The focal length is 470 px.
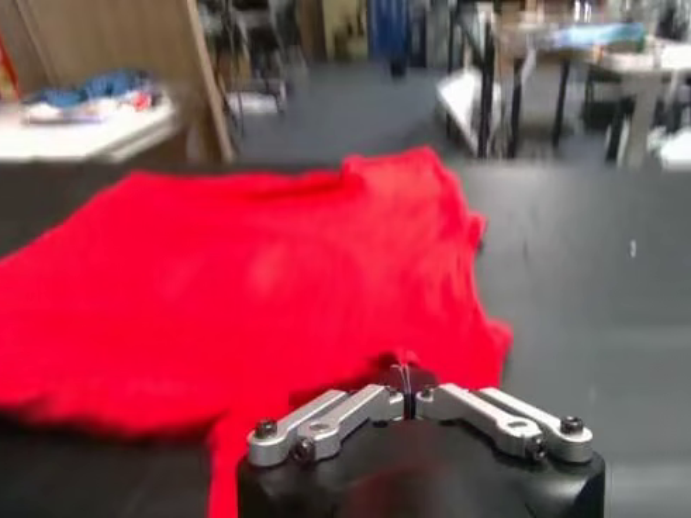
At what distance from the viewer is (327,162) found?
73.9cm

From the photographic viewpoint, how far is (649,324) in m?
0.353

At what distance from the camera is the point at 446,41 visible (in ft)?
19.058

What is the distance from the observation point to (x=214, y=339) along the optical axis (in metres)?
0.375

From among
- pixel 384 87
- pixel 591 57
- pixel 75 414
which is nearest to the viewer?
pixel 75 414

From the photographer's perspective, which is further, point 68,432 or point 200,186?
point 200,186

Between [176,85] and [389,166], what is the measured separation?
0.892 meters

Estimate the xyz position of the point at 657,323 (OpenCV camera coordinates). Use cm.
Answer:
(25.3, 5.2, 35.4)

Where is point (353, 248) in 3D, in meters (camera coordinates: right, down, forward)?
(0.010, -0.011, 0.476)

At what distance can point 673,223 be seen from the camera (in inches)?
19.16

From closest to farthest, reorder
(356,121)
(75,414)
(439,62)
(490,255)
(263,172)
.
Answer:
(75,414), (490,255), (263,172), (356,121), (439,62)

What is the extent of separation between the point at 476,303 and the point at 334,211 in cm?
23.2

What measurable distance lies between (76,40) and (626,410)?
1766 mm

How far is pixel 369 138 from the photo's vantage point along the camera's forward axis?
11.982 feet

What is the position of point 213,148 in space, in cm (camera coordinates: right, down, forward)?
(-38.4, -32.3, 139.7)

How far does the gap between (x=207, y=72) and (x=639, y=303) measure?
1.074 m

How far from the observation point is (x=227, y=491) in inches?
10.13

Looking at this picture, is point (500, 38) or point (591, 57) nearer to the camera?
point (591, 57)

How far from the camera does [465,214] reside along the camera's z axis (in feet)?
1.714

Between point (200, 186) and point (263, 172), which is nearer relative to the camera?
point (200, 186)

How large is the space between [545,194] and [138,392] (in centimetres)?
49.8

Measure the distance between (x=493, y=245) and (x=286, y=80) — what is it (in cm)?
577.6

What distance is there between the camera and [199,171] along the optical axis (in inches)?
29.35
